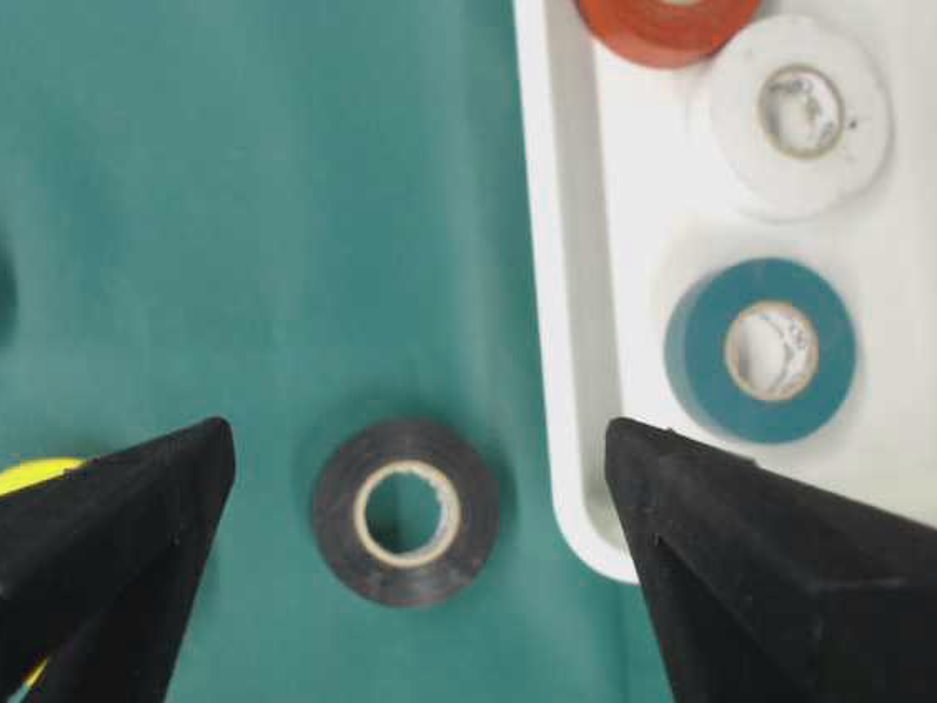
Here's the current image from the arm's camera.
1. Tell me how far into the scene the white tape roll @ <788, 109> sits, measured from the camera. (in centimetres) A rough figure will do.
~43 centimetres
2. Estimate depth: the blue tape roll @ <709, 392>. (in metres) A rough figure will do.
~0.40 metres
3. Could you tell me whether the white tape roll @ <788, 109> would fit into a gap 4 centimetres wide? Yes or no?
no
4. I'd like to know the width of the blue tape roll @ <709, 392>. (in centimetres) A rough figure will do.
~7 centimetres
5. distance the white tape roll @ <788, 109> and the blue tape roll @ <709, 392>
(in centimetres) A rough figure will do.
~12 centimetres
